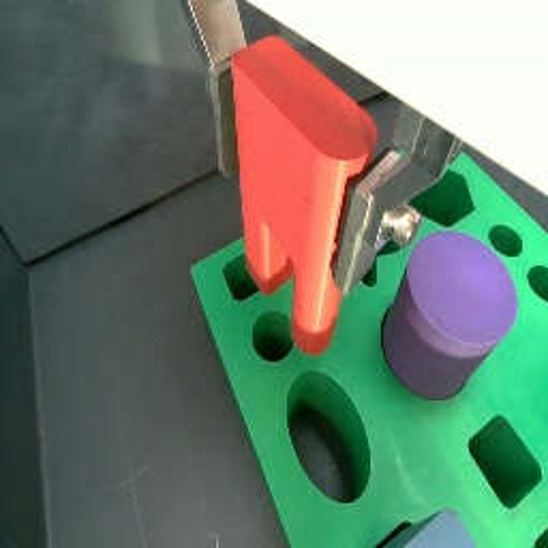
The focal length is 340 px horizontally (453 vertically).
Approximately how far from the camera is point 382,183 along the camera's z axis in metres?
0.10

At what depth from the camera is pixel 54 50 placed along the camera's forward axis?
0.931 ft

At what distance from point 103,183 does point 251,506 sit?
0.25 meters

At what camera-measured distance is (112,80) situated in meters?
0.30

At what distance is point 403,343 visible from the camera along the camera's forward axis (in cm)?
17.4

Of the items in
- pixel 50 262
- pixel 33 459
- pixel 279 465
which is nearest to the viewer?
pixel 279 465

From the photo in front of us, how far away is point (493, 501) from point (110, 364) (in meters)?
0.25

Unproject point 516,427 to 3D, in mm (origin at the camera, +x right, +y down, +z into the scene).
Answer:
(132, 60, 176)

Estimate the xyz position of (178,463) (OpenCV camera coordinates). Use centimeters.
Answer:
(-5.9, 9.4, 22.3)

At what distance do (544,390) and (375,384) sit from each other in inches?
3.63

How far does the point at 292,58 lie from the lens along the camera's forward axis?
132mm

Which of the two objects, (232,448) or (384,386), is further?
(232,448)

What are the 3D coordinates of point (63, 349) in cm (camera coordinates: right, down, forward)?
(-16.3, 4.4, 26.5)

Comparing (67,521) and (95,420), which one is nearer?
(67,521)

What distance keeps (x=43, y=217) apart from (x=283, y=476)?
271mm

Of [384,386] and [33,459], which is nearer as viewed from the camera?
[384,386]

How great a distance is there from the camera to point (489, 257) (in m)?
0.16

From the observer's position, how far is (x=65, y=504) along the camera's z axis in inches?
8.45

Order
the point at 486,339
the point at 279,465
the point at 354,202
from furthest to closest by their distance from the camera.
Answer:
the point at 279,465
the point at 486,339
the point at 354,202

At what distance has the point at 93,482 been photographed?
22.0 cm

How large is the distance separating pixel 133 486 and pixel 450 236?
0.22 metres

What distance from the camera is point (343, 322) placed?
20.8 cm

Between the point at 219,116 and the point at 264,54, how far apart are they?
0.03 m
